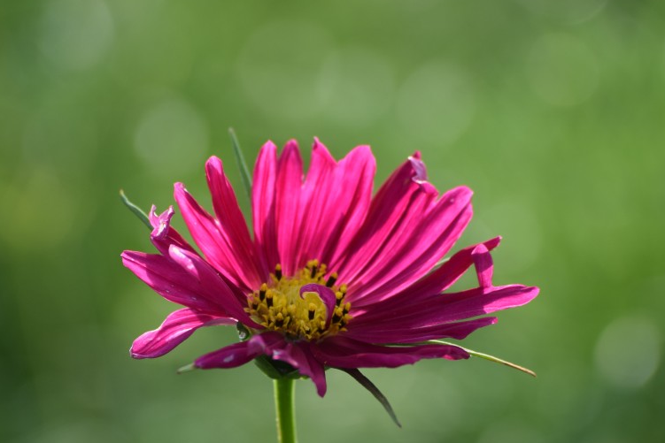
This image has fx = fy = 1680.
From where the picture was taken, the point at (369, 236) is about 0.278m away.
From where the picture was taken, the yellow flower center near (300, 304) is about 0.278m away.
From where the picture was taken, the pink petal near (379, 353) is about 0.243m away.
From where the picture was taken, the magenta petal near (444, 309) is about 0.260m away.
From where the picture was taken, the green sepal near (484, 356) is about 0.227m away.
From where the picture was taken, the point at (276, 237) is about 0.281m away.
